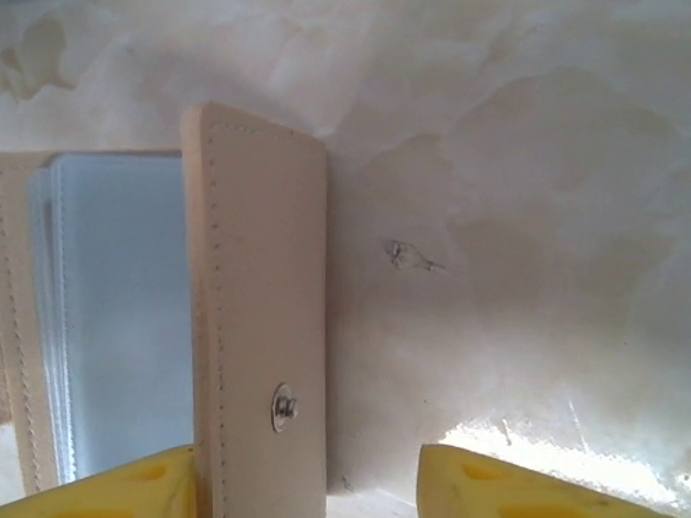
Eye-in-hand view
The surface at [52, 71] and the surface at [574, 464] are 20.8 cm apart.
The surface at [52, 71] sits 19.3 cm from the camera.
In this image, the depth of the surface at [574, 464] is roughly 12.7 cm.
In this image, the depth of the surface at [173, 186] is roughly 11.8 cm.
Along the camera's viewing axis, the surface at [647, 246] is 11.6 cm out.
